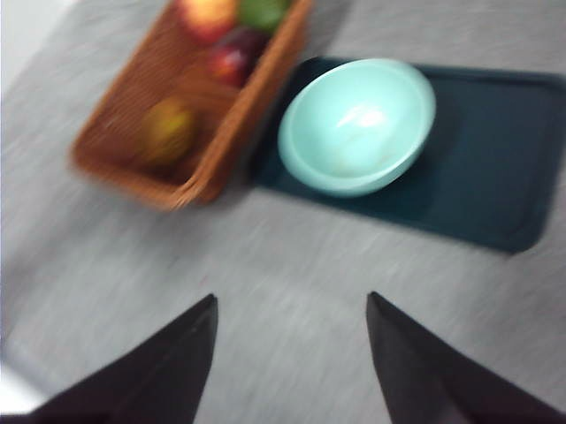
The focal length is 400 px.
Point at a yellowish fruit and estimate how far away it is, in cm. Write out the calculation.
Pixel: (169, 132)
Edges: (141, 158), (191, 108)
Apparent size = sqrt((191 - 141)^2 + (158 - 108)^2) = 71 px
Physical size: about 8.1 cm
Depth = focal length * physical size / apparent size = 400 * 8.1 / 71 = 45.6 cm
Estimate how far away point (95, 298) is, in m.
0.421
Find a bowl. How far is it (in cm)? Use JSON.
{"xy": [357, 123], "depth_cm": 38.1}
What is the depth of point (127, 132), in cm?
47.5
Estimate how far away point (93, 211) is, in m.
0.476
